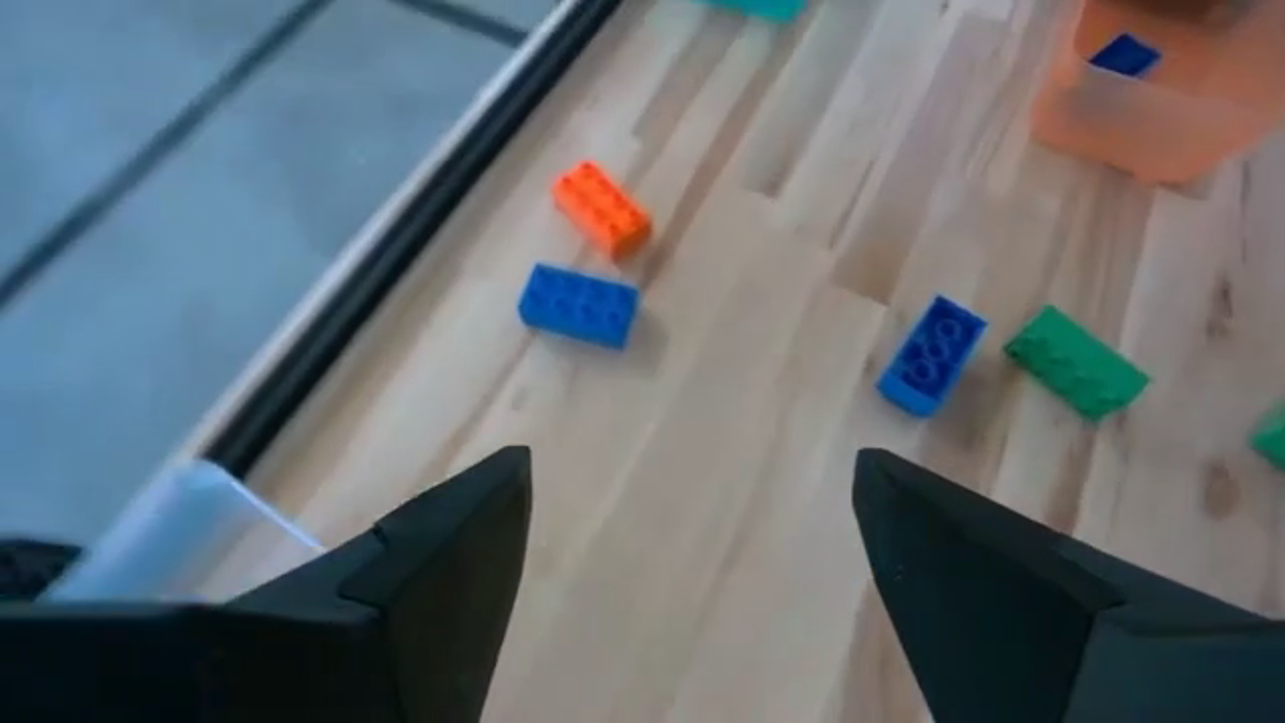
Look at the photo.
(1) Give me the width of the green block located at 1059,352, please. I need it in centimeters. Answer in JSON.
Solution: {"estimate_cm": 3.7}
(2) How wide do my fingers need to spread to hold the blue block located at 916,382? I need it in centimeters. Answer in JSON.
Solution: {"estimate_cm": 3.4}
